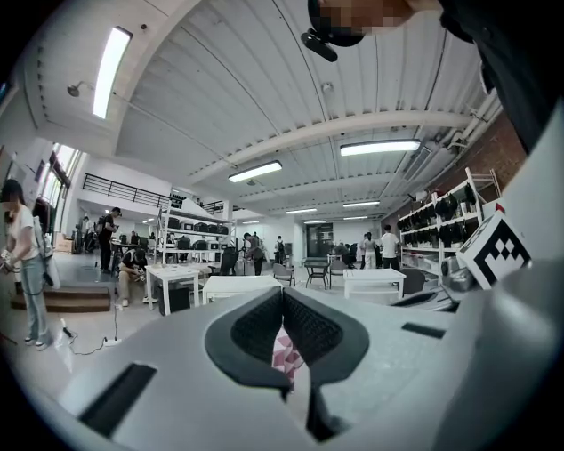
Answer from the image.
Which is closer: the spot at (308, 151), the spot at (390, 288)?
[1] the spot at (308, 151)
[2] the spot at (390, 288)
2

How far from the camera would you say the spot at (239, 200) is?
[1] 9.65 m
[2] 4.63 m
2

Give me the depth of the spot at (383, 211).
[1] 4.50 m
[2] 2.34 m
1

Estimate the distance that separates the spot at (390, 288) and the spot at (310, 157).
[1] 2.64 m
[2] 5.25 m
1

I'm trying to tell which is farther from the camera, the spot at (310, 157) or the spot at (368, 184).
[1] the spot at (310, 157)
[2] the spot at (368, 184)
2

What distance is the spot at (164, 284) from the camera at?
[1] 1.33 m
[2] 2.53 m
1

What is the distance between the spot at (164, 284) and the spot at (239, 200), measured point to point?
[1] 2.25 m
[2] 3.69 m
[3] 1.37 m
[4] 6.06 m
2

